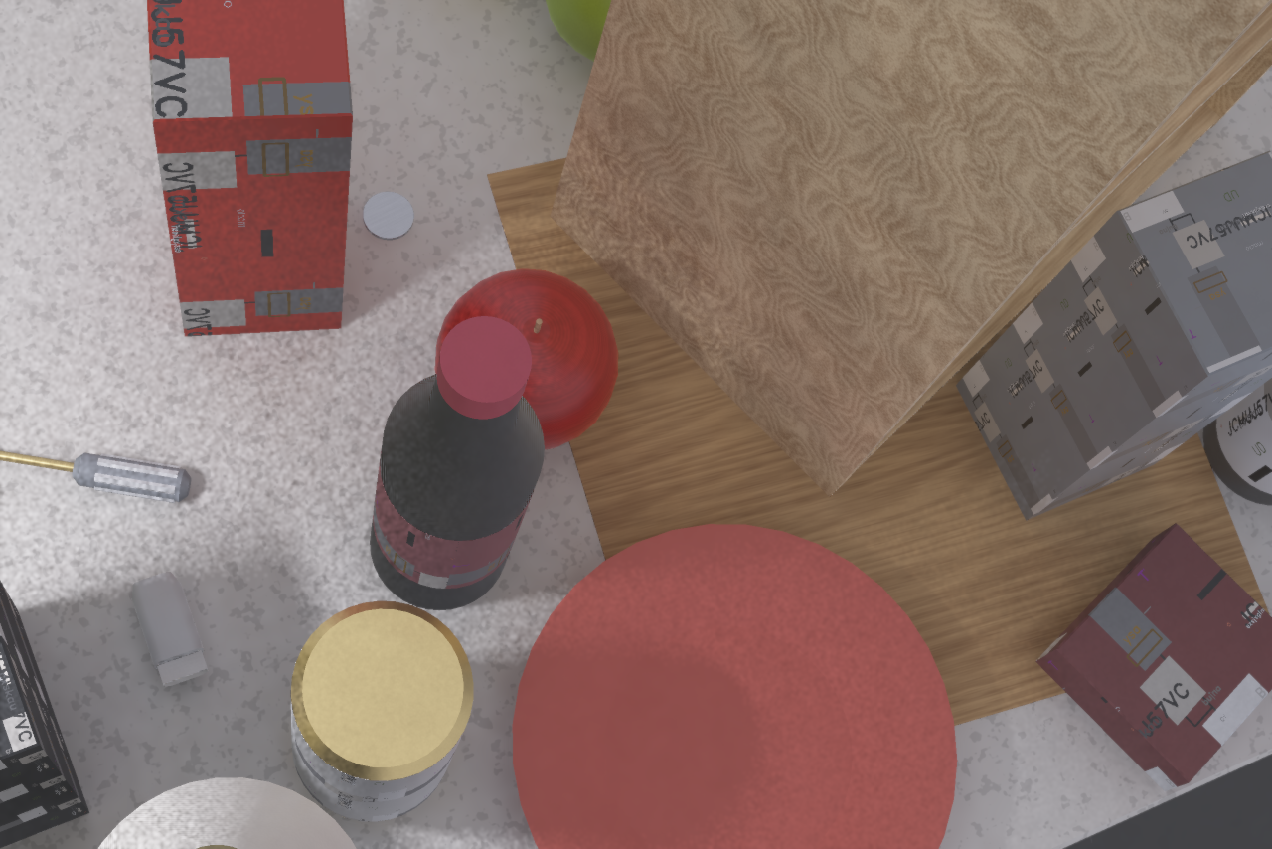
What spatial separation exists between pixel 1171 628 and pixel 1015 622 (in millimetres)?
68

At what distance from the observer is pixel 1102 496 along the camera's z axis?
92.2 centimetres

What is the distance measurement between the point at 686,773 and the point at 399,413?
8.76 inches

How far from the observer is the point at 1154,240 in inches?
29.24

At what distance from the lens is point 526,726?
825 mm

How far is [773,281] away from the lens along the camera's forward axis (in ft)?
2.617

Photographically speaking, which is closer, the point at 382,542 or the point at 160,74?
the point at 160,74

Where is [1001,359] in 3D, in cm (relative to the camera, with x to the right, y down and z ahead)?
(16.0, -2.9, 87.6)

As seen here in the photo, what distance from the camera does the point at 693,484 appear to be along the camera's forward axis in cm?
89.2

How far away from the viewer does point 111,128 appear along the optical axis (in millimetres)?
904

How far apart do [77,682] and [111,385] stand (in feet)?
0.429

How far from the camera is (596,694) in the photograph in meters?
0.848

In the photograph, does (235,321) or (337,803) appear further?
(235,321)

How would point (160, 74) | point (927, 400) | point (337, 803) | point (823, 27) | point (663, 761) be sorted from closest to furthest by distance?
point (823, 27)
point (160, 74)
point (337, 803)
point (663, 761)
point (927, 400)

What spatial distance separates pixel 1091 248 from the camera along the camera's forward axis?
77.1 centimetres

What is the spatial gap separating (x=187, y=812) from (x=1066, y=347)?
419mm

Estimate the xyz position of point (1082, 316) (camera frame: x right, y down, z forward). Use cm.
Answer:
(17.9, -4.3, 79.7)
